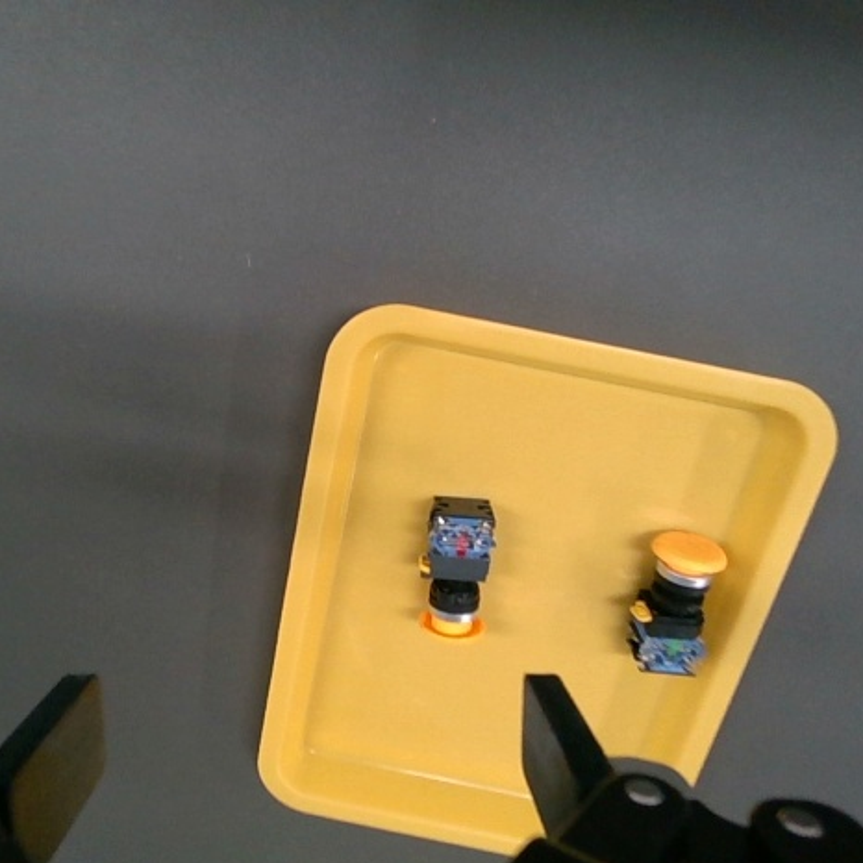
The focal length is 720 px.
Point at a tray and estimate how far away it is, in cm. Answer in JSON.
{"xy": [597, 445], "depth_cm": 39.9}
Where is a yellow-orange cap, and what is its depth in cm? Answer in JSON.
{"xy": [687, 554], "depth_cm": 38.7}
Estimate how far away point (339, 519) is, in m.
0.420
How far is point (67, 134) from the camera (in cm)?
37.5
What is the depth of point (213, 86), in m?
0.362
